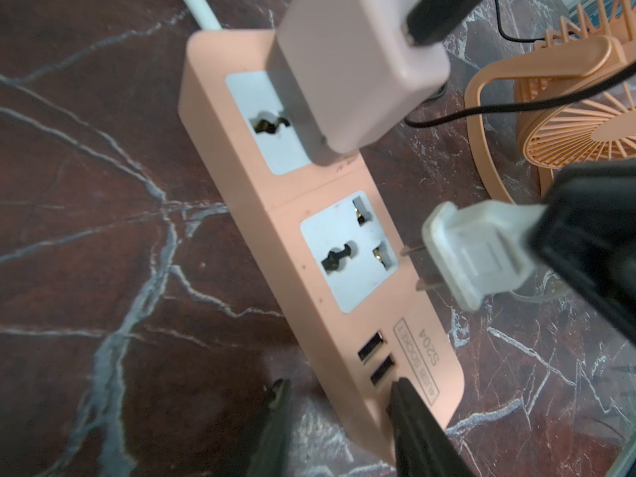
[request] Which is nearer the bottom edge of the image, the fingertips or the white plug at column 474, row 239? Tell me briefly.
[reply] The fingertips are nearer the bottom of the image than the white plug at column 474, row 239.
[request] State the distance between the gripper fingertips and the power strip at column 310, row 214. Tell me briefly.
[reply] Something like 5.9 centimetres.
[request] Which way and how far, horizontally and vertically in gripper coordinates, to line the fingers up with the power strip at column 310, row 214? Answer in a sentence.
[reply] In the tool frame, pointing the fingers straight at the power strip at column 310, row 214 calls for a shift of 1.0 centimetres to the left and 5.3 centimetres up.
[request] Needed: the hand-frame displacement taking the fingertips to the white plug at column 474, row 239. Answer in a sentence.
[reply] You'd move 3.5 centimetres to the right, 5.6 centimetres up and 0.1 centimetres back.
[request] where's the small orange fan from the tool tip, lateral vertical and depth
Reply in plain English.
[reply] 18.9 centimetres to the right, 6.7 centimetres up and 14.9 centimetres forward from the fingertips.
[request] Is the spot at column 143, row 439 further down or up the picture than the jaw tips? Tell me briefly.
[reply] The spot at column 143, row 439 is further down in the picture.
